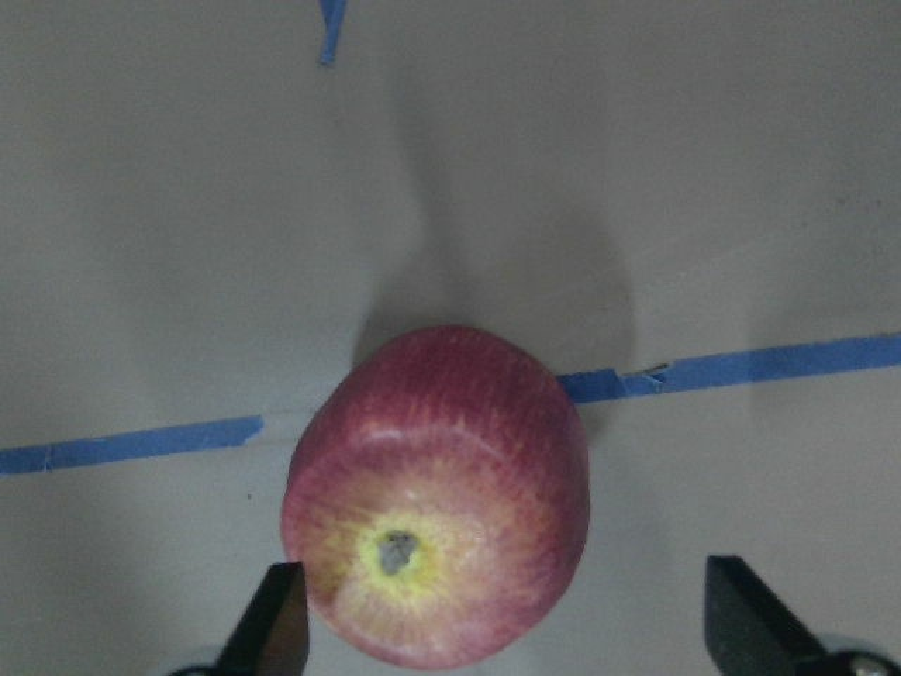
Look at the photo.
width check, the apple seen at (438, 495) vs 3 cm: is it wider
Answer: Yes
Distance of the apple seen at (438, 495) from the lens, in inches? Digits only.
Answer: 5.3
